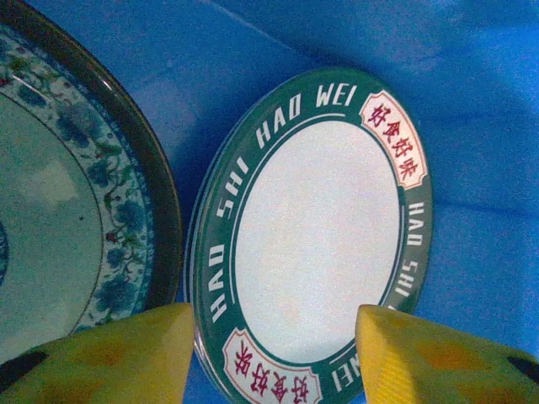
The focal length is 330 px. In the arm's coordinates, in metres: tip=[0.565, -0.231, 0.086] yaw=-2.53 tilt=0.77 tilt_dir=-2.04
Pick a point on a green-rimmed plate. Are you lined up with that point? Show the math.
Green-rimmed plate: at (312, 223)
Where the gripper would land, going straight down: (206, 282)
Offset right in the image: about 0.070 m
Offset up in the image: about 0.011 m
Image right, in the arm's axes = (cos(yaw), sin(yaw)) = (cos(-2.53), sin(-2.53)) = (-0.819, -0.574)
Image up, in the arm's axes = (-sin(yaw), cos(yaw)) = (0.574, -0.819)
Move = offset right * image right + offset up * image up = 0.070 * (-0.819, -0.574) + 0.011 * (0.574, -0.819) = (-0.051, -0.049) m
Target = tip + move = (0.565, -0.231) + (-0.051, -0.049) = (0.514, -0.280) m
Distance to move = sqrt((-0.051)^2 + (-0.049)^2) = 0.071 m
Lined up (within 0.02 m)? 0.071 >= 0.02, so no
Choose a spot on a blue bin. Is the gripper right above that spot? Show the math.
Blue bin: at (195, 62)
Where the gripper would land, going straight down: (206, 282)
Offset right in the image: about 0.008 m (measured in the arm's xy plane; from this camera angle, the point appears left of the landing spot)
Offset up in the image: about 0.083 m
Image right, in the arm's axes = (cos(yaw), sin(yaw)) = (cos(-2.53), sin(-2.53)) = (-0.819, -0.574)
Image up, in the arm's axes = (-sin(yaw), cos(yaw)) = (0.574, -0.819)
Move = offset right * image right + offset up * image up = 0.008 * (-0.819, -0.574) + 0.083 * (0.574, -0.819) = (0.041, -0.073) m
Target = tip + move = (0.565, -0.231) + (0.041, -0.073) = (0.606, -0.304) m
Distance to move = sqrt(0.041^2 + (-0.073)^2) = 0.084 m
Lined up (within 0.02 m)? 0.084 >= 0.02, so no
